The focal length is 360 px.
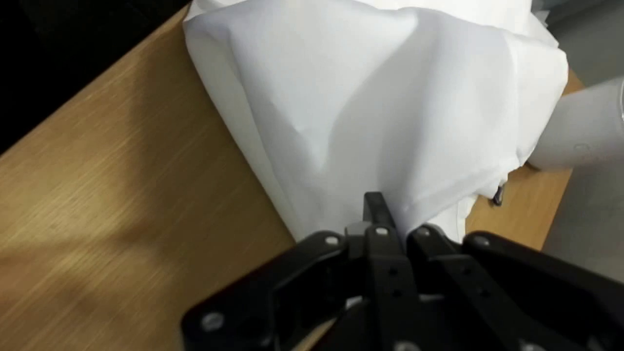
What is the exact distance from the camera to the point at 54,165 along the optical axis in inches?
9.92

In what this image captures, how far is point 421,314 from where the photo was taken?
8.0 cm

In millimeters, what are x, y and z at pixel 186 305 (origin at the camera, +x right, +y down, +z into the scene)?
(-100, 101, 280)

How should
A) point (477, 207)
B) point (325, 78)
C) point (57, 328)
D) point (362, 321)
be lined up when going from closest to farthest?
point (362, 321)
point (325, 78)
point (57, 328)
point (477, 207)

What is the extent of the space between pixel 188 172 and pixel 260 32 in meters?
0.141

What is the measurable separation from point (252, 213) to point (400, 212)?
0.188 meters

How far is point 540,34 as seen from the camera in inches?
20.13

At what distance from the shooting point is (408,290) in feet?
0.294

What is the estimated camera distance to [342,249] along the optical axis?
11.8 cm

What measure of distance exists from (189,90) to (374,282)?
258mm

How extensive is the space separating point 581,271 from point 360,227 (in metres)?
0.070

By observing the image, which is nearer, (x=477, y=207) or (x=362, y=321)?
(x=362, y=321)

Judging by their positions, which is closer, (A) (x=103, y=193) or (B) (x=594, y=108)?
(A) (x=103, y=193)

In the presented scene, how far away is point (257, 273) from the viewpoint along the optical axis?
0.103m

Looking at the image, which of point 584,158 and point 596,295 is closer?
point 596,295

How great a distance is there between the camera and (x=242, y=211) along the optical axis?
30.7 centimetres

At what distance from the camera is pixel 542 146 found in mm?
437

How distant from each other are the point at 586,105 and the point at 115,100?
454 millimetres

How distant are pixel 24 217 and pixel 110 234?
0.173ft

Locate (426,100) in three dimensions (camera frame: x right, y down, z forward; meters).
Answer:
(0.054, -0.037, 0.172)

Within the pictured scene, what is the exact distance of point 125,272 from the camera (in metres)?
0.264

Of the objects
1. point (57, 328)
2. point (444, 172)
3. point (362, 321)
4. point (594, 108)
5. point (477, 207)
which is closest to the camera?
point (362, 321)

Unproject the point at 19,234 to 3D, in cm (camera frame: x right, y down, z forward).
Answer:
(-19.6, 3.8, 23.9)
